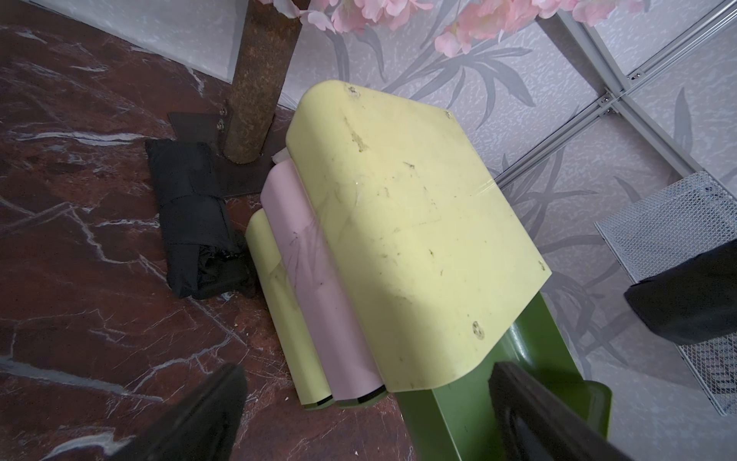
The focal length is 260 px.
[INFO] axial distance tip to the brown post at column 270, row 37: 24cm
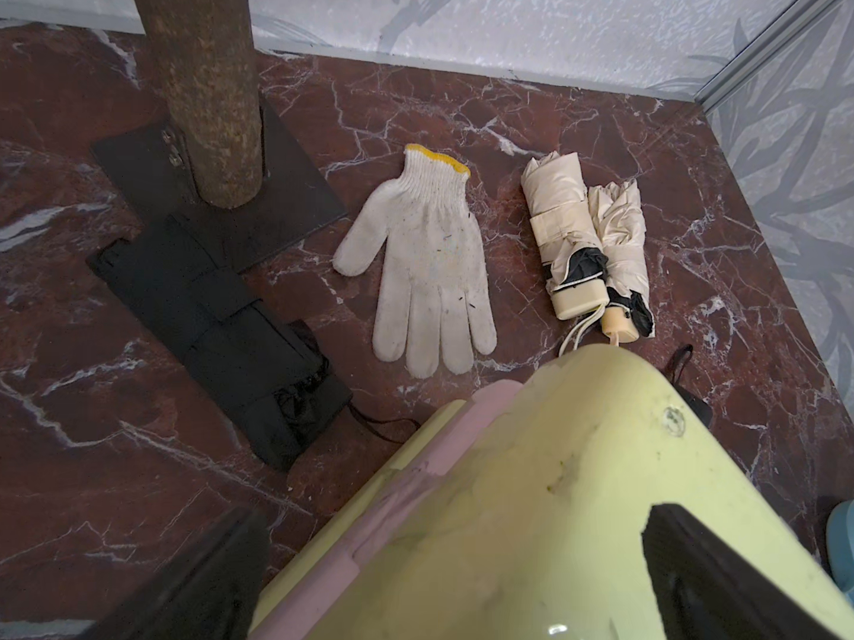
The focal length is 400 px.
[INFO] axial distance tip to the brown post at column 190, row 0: 16cm
